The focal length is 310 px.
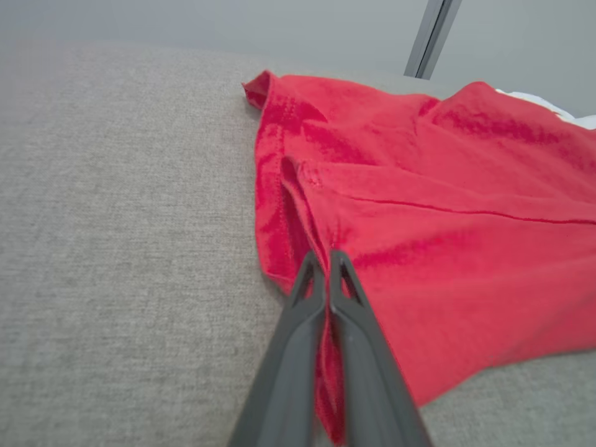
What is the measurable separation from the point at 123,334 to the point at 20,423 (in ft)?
0.11

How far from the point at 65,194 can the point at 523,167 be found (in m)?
0.26

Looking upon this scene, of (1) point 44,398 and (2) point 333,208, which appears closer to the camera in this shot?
(1) point 44,398

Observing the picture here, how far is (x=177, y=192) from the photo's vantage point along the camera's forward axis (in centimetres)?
15.2

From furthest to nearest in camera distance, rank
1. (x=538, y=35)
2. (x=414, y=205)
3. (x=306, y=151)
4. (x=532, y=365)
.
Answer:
(x=538, y=35), (x=306, y=151), (x=414, y=205), (x=532, y=365)

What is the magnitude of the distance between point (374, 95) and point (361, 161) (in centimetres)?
7.0

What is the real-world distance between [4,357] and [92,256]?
4.0cm

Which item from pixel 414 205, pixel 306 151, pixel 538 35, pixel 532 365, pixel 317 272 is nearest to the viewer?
pixel 317 272

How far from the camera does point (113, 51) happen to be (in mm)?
269

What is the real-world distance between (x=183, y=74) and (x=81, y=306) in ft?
0.64

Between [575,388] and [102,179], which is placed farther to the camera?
[102,179]

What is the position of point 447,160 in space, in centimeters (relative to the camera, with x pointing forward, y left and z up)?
(18.4, -9.4, 4.0)

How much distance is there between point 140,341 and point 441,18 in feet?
2.23

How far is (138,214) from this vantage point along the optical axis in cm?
14.1

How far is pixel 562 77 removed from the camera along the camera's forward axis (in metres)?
0.61

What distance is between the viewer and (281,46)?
0.55 m

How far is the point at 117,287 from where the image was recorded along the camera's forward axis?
0.12m

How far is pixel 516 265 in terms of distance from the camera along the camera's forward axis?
13.4 cm

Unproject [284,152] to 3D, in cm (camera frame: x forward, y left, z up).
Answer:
(16.5, 0.7, 3.8)

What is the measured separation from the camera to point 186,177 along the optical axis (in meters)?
0.16

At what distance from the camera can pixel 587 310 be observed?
121mm

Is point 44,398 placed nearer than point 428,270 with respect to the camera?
Yes

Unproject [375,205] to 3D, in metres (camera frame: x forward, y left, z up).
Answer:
(0.141, -0.036, 0.008)
